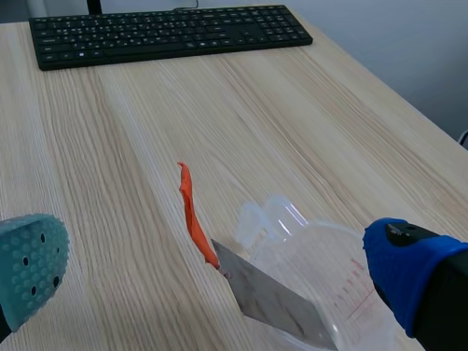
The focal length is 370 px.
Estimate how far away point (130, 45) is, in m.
0.518
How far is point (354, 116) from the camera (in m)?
0.497
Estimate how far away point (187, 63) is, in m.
0.530
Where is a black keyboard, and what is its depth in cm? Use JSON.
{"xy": [171, 32], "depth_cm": 55.2}
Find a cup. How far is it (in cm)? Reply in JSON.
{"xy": [323, 302], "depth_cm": 28.4}
